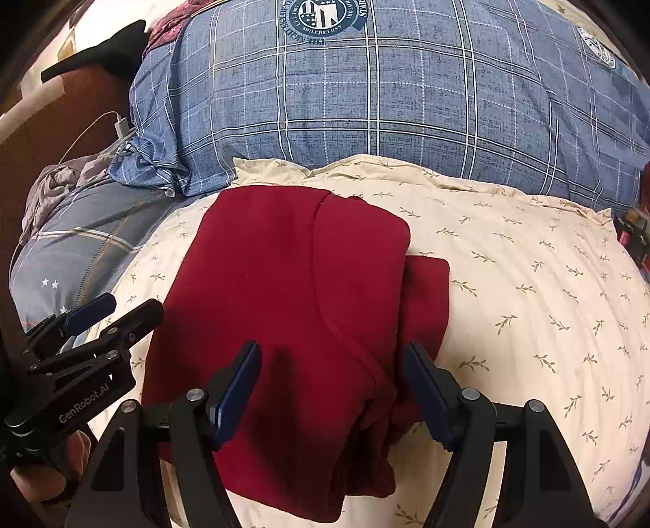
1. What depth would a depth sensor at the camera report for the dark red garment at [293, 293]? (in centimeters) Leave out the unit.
15.7
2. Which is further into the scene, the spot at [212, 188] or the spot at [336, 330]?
spot at [212, 188]
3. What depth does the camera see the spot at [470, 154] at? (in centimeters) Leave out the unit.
31.3
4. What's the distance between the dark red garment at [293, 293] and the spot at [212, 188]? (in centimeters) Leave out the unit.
42.9
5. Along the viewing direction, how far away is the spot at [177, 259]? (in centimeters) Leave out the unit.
29.2
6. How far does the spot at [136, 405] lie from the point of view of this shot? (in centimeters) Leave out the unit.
6.0
